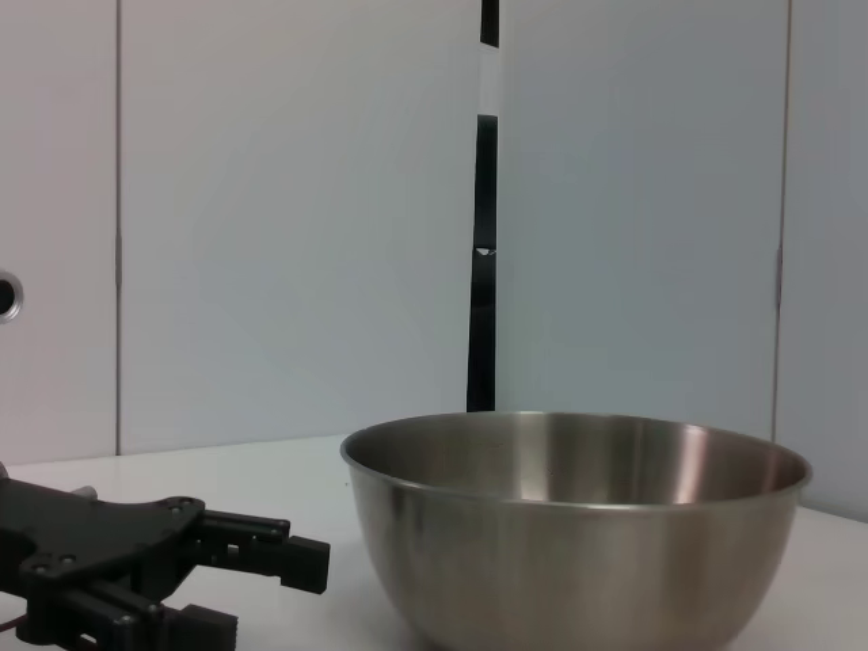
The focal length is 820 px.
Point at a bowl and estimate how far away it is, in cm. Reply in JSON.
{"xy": [525, 532], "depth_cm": 32.4}
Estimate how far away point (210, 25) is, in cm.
79.5
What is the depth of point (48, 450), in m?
0.757
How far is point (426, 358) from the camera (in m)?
0.961
